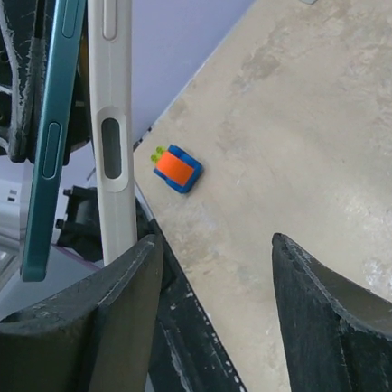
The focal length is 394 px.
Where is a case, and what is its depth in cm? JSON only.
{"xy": [109, 106], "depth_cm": 11.6}
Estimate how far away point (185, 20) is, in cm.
75.6
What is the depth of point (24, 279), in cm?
13.3
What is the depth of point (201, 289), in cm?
51.8
